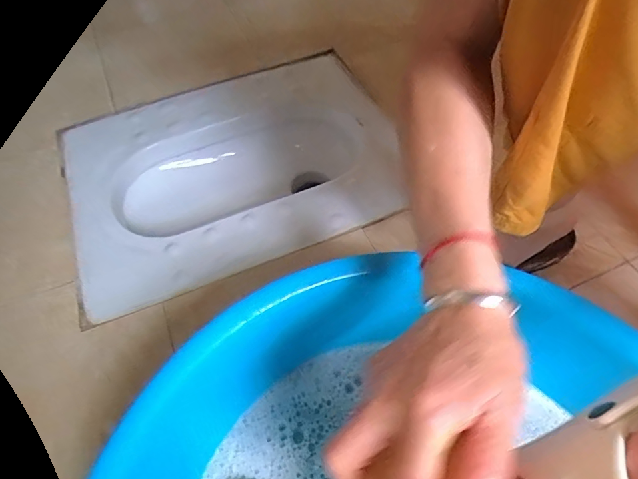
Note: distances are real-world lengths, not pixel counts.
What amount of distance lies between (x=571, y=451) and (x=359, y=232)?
440mm

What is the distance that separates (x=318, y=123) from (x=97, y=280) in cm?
49.4

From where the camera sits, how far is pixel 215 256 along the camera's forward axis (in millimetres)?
615

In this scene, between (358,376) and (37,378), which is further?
(37,378)

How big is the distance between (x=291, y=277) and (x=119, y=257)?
34.5cm

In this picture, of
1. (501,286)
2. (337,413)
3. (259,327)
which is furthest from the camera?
(337,413)

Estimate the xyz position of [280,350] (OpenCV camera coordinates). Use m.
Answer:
(-0.038, 0.110, 0.422)

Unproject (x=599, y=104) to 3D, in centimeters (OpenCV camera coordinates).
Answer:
(17.1, -8.2, 25.9)

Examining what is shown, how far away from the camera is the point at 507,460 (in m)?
0.205

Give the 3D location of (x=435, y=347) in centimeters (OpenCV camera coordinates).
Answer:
(6.6, 6.2, 24.3)

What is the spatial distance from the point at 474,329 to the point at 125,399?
0.454 metres

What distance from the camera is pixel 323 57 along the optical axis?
0.853m

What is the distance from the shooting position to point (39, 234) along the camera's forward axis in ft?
2.129

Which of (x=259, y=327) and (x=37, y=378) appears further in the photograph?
(x=37, y=378)

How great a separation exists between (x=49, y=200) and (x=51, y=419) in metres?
0.346

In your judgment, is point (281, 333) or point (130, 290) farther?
point (130, 290)

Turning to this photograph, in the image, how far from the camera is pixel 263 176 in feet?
2.806

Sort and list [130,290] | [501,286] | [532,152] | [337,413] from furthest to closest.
[130,290], [337,413], [532,152], [501,286]

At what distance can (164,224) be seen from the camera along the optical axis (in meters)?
0.790

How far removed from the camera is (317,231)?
633mm

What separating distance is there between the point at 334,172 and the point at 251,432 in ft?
1.903

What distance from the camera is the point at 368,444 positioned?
229 millimetres

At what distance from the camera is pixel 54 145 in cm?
72.2
